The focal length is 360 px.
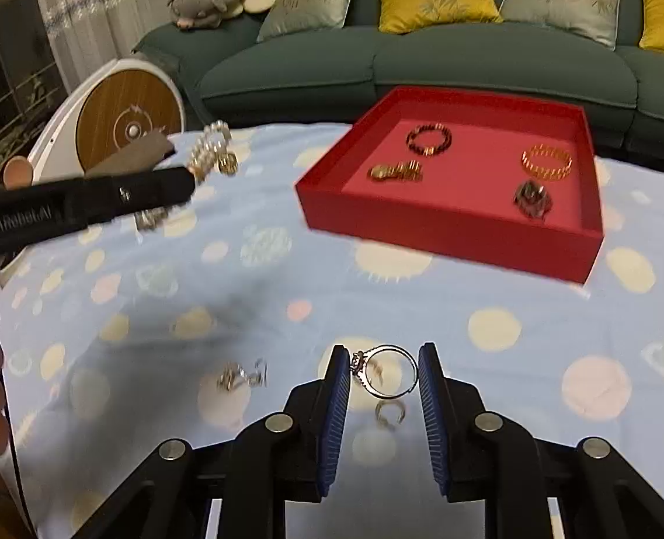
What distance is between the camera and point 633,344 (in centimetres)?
17.1

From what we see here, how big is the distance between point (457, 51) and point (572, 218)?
0.724 m

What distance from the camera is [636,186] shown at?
268mm

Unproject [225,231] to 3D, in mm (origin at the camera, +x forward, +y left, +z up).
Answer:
(358, 110, 38)

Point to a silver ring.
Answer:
(386,370)

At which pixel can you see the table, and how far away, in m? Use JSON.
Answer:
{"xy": [645, 350], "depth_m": 0.165}

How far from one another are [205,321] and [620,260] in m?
0.339

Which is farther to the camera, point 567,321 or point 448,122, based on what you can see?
point 448,122

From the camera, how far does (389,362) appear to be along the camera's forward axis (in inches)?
8.57

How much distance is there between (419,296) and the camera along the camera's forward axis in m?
0.247

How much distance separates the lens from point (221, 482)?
6.7 cm

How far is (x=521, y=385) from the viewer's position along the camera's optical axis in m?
0.183

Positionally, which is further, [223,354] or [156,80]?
[156,80]

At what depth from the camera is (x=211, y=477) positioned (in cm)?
6.7

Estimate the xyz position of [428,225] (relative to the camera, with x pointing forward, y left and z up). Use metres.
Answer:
(0.250, -0.069, 0.032)

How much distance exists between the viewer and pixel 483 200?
0.996 ft

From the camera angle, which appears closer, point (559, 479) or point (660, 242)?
point (559, 479)

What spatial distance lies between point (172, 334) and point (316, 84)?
2.954 feet
